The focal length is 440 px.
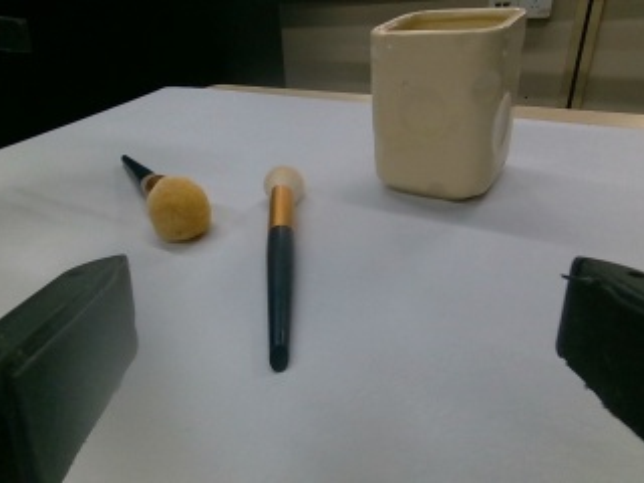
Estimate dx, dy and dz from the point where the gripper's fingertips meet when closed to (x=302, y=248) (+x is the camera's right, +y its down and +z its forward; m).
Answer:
(-0.016, -0.002, 0.159)

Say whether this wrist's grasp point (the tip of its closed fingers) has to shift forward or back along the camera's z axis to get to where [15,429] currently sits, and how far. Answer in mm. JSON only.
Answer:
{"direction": "back", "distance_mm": 58}

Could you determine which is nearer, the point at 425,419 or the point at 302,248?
the point at 425,419

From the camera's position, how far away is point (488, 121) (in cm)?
26.5

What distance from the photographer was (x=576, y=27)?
1253mm

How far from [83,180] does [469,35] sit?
0.353m

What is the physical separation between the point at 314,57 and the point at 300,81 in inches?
5.19

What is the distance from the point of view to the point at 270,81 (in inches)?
56.89

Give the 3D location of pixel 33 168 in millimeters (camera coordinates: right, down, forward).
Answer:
(-306, -78, 450)

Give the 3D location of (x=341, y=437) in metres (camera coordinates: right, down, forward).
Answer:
(0.007, 0.074, 0.165)

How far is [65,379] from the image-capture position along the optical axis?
0.064m

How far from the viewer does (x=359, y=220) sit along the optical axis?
29.4cm

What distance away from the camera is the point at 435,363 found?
189 millimetres

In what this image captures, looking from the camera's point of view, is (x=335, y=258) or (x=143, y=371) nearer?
(x=143, y=371)

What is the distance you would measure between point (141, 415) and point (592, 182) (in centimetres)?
30.9

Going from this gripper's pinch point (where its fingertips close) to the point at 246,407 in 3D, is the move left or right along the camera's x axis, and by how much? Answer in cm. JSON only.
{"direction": "left", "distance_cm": 3.6}

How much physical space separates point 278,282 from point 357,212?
0.097 m

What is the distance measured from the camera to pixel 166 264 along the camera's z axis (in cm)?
27.4

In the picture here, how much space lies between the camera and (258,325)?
0.220 metres

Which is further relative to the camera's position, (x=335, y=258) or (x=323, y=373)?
(x=335, y=258)

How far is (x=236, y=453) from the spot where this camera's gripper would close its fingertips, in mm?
97

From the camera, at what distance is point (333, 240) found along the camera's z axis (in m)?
0.277

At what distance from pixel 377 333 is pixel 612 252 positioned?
138 mm

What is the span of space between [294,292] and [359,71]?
5.252ft

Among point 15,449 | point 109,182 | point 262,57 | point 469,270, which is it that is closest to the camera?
point 15,449

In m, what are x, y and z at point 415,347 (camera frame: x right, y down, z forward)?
(0.042, 0.047, 0.198)

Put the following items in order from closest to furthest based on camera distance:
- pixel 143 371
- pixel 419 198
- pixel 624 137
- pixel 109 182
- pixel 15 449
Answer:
pixel 15 449 < pixel 143 371 < pixel 419 198 < pixel 624 137 < pixel 109 182
